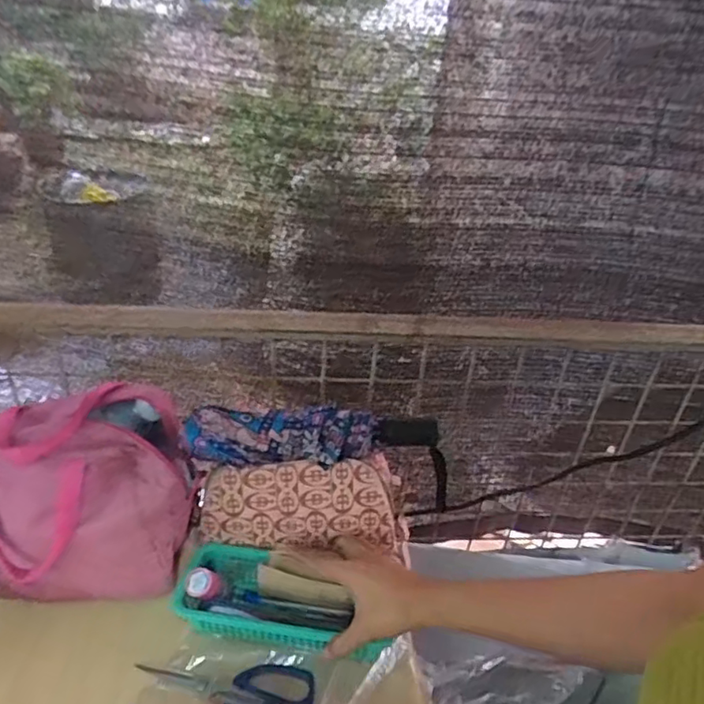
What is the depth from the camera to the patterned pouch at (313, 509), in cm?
65.3
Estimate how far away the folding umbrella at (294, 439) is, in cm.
61.1
